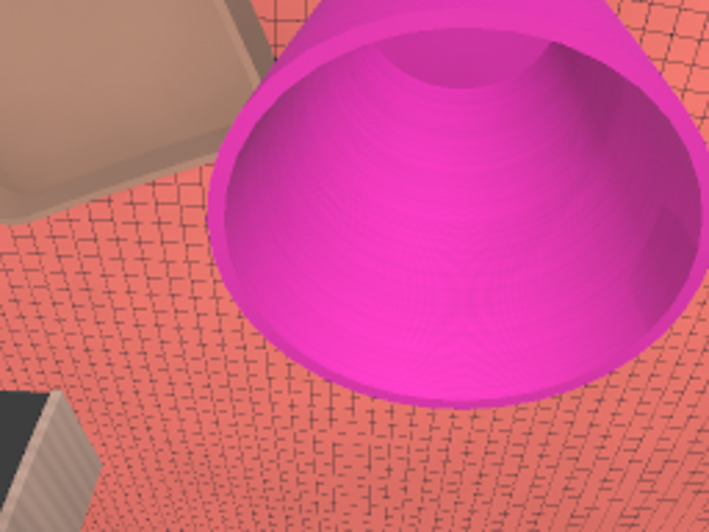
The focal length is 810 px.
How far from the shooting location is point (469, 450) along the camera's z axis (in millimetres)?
349

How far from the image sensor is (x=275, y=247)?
15.7 cm

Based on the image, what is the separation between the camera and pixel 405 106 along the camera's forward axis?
217 millimetres

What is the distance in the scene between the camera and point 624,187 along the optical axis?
16.1cm

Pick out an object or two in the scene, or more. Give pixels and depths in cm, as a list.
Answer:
- cup [463,173]: 20.3 cm
